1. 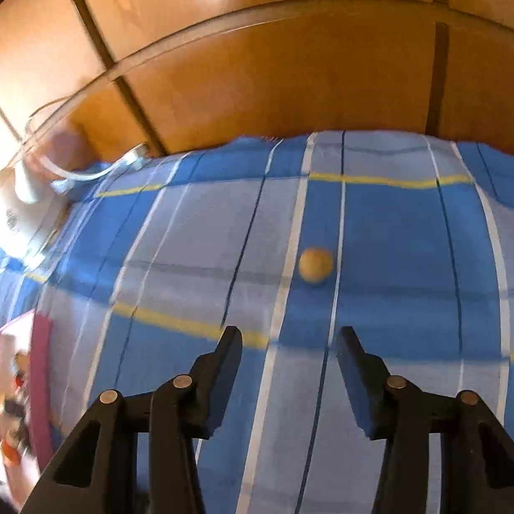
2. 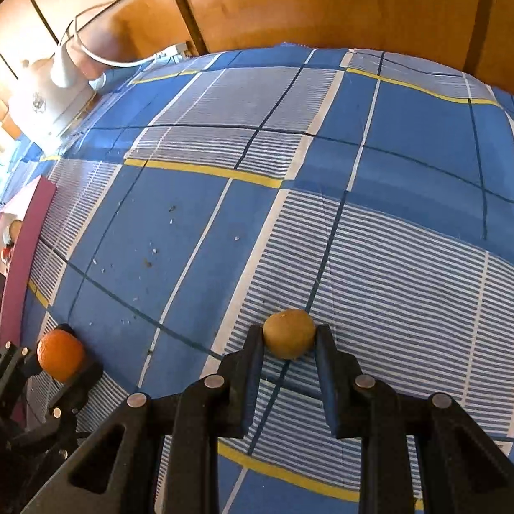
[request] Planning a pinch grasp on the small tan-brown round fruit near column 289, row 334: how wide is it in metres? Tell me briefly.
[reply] About 0.023 metres across.
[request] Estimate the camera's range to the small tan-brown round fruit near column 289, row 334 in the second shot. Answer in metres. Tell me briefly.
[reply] 0.109 metres from the camera.
